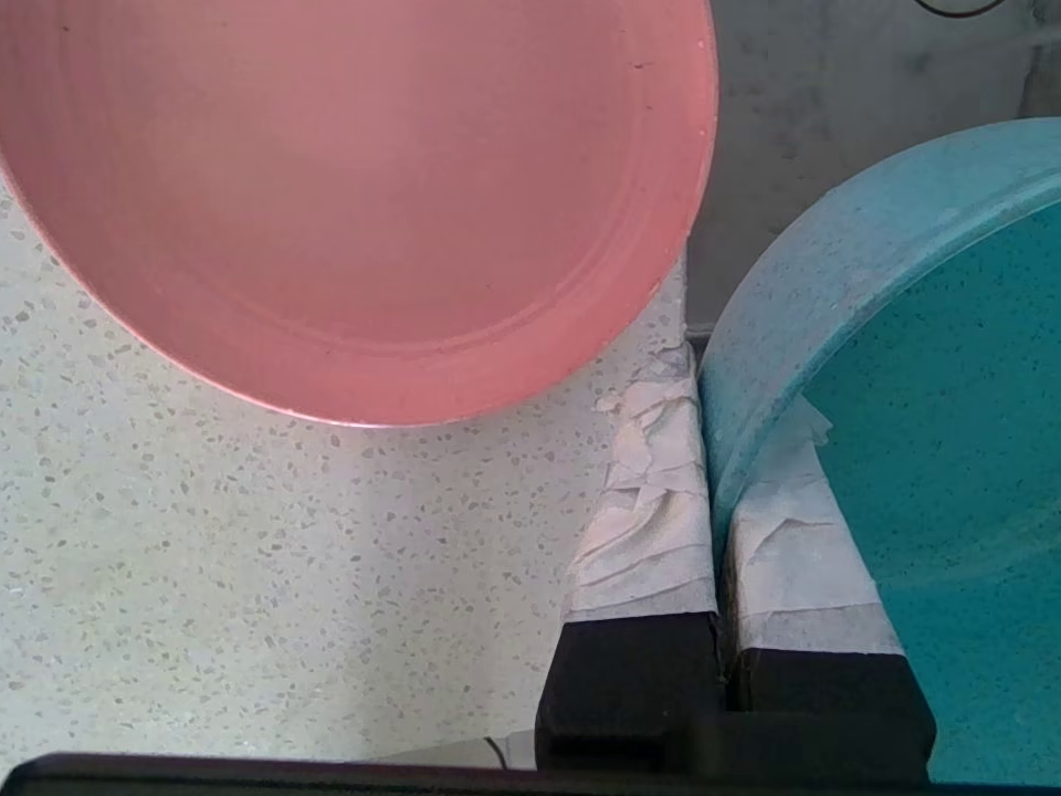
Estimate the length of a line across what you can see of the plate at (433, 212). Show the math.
Physical span ~ 19.3 cm
Opposite edges: (25, 212), (697, 212)
Span in the image = 697 - 25 = 672 px
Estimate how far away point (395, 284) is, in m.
0.24
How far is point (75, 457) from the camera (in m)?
0.25
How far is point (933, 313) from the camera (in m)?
0.16
